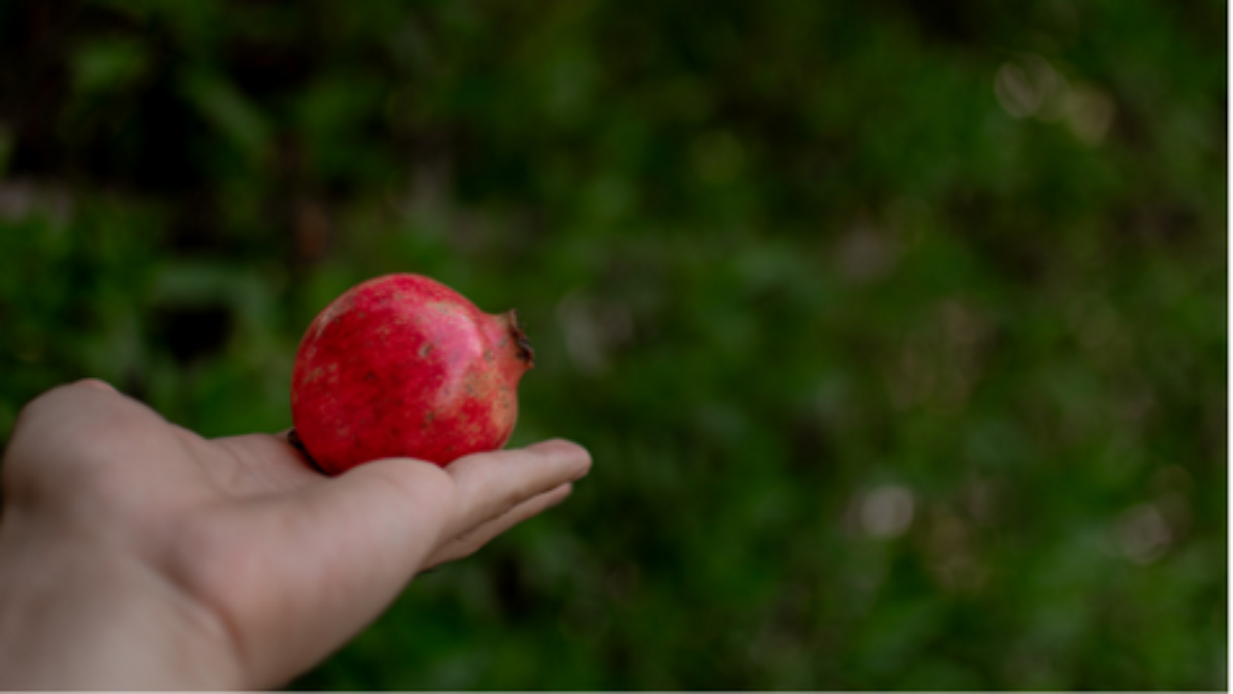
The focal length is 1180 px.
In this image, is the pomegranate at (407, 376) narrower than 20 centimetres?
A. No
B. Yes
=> B. Yes
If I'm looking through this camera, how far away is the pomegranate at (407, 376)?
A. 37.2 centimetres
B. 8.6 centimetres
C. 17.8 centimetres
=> A. 37.2 centimetres
